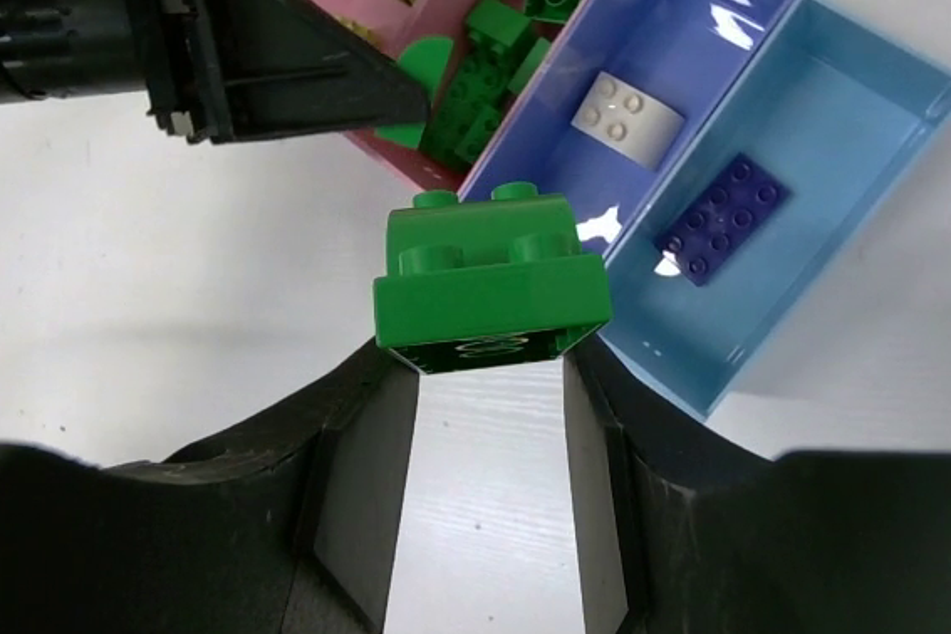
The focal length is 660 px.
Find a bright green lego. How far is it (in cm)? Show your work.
Location: (492, 284)
Opposite edges: (374, 288), (603, 265)
Span in the image = sqrt((603 - 374)^2 + (288 - 265)^2) = 230 px
True span: about 3.1 cm
Distance from the camera = focal length * true span / span in the image = 660 * 3.1 / 230 = 8.9 cm
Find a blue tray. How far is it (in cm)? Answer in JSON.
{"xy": [834, 108], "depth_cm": 31.8}
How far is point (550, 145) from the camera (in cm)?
35.7
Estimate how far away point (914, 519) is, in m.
0.032
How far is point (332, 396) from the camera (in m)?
0.097
